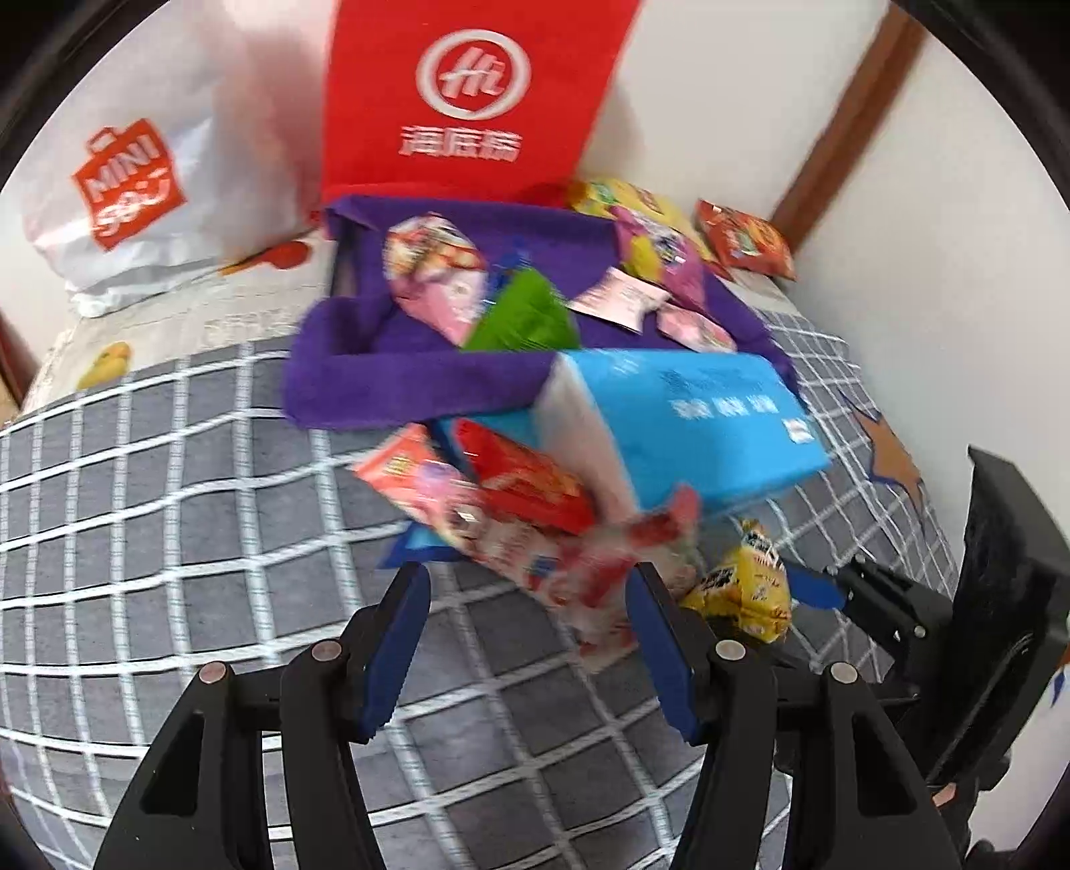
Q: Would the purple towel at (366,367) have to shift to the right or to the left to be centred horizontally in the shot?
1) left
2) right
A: 2
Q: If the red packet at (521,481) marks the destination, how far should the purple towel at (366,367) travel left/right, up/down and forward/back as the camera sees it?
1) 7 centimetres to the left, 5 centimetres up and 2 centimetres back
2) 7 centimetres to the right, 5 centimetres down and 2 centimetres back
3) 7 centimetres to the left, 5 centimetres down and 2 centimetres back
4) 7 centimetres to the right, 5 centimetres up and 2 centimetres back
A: 2
